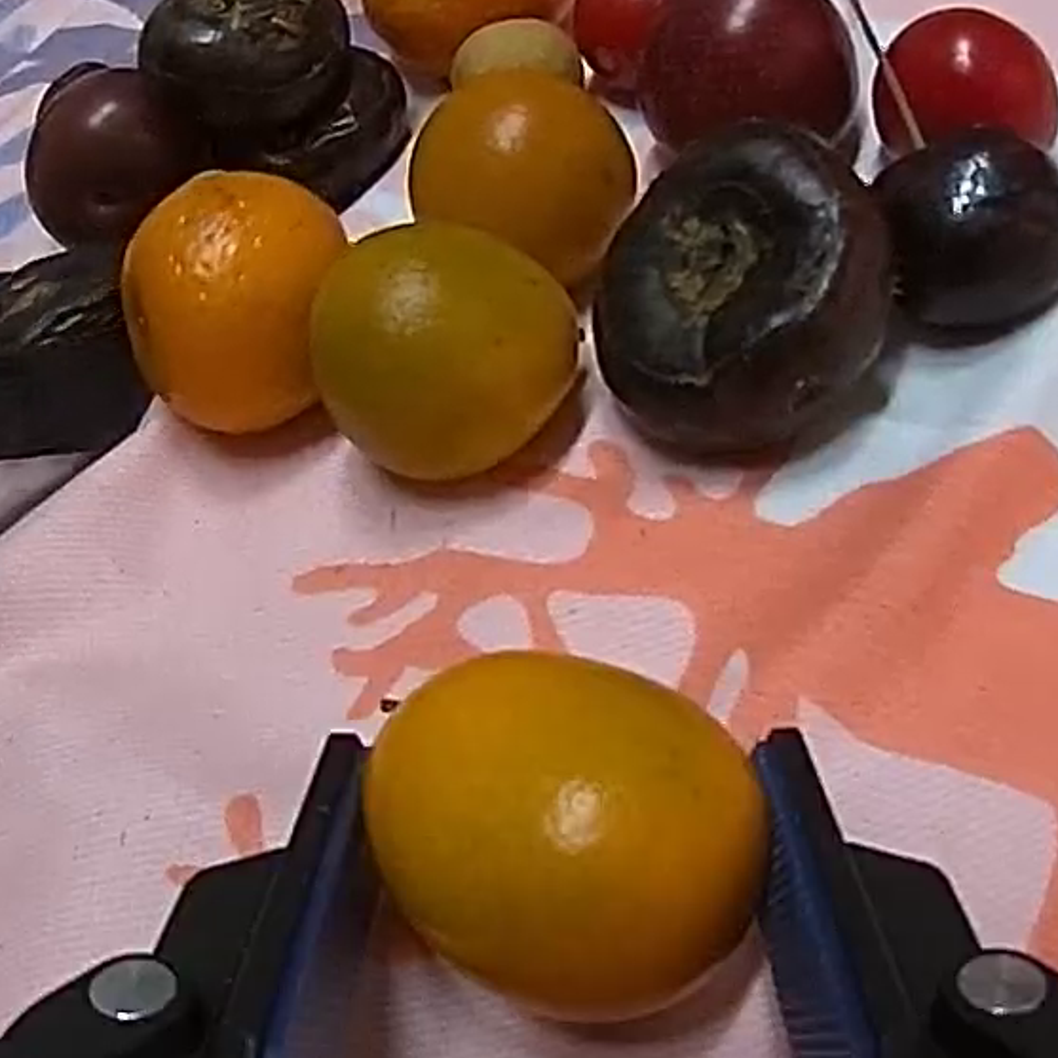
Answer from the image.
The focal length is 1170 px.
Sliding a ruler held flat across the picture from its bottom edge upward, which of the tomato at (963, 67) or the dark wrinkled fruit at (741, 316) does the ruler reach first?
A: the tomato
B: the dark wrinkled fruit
B
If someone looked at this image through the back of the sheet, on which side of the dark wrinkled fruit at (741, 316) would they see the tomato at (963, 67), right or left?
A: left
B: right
A
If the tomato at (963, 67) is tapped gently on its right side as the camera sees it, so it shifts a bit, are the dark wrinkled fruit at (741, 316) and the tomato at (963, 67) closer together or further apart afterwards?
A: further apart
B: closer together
B
